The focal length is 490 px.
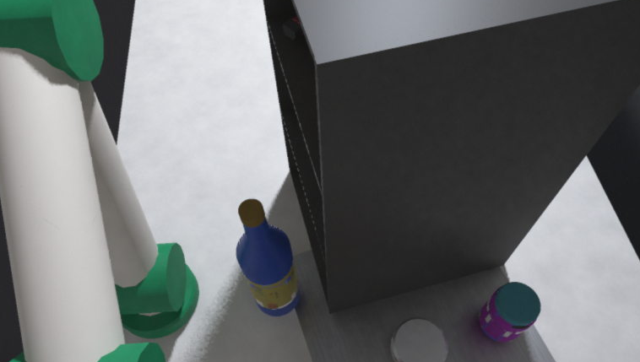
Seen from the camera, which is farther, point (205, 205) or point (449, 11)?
point (205, 205)

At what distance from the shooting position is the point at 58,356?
15.90 inches

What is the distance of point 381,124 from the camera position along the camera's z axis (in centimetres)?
40.3

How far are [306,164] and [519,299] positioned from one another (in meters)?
0.370

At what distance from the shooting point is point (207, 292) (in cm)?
83.5

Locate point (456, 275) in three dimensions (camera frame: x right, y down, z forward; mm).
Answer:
(230, 159, 817)

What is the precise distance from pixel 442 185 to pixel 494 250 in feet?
0.957

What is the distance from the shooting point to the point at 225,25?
1.193m

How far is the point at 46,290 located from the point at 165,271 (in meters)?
0.294

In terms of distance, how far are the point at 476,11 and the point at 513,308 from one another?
1.618 ft

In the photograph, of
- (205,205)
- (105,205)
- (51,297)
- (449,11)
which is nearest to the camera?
(449,11)

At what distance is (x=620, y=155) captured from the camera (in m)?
0.998

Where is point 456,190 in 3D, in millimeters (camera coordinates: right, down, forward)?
(153, 10, 545)

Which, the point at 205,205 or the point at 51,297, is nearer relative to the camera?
the point at 51,297

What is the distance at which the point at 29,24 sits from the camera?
1.423 feet

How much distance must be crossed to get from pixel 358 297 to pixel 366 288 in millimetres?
36

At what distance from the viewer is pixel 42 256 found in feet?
1.362

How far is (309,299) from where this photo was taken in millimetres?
822

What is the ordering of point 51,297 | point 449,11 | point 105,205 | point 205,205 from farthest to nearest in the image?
1. point 205,205
2. point 105,205
3. point 51,297
4. point 449,11

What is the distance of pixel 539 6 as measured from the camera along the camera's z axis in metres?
0.352

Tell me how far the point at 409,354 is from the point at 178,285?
1.209ft

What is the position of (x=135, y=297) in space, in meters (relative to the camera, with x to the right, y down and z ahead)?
(-0.266, 0.168, 0.704)
